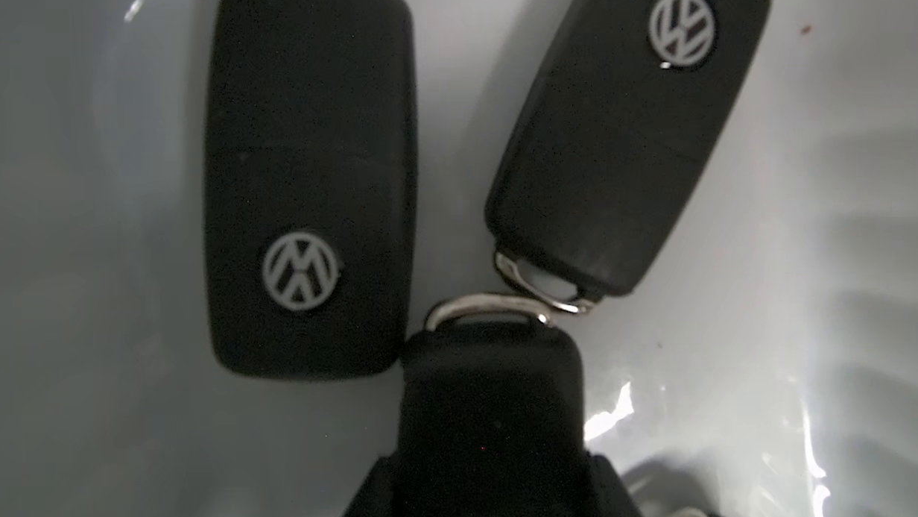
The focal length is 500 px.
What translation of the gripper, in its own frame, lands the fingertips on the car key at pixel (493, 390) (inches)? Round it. That's 0in left, 1in up and 0in back.
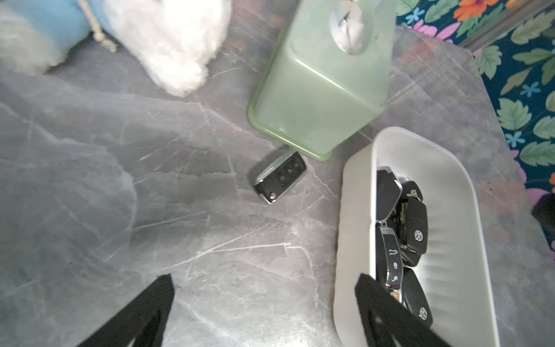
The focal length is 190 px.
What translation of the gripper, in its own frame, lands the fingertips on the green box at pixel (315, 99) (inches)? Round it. That's 2in right, 3in up and 5in forward.
